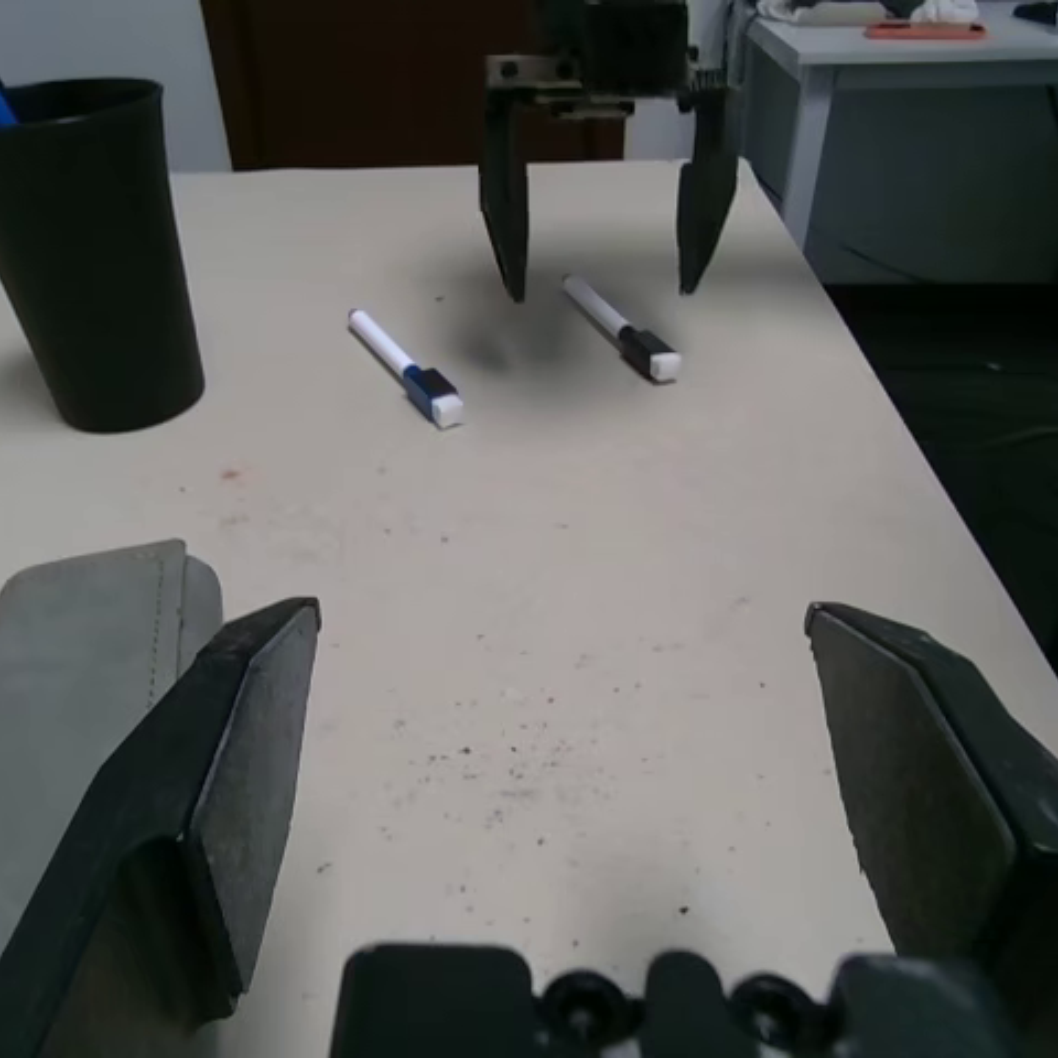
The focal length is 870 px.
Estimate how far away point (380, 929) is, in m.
0.174
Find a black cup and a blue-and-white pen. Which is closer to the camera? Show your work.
Black cup: at (65, 188), depth ≈ 27.6 cm
Blue-and-white pen: at (430, 395), depth ≈ 33.0 cm
Comparison: 27.6 < 33.0
Answer: black cup
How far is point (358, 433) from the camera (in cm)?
33.2
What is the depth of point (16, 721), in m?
0.188
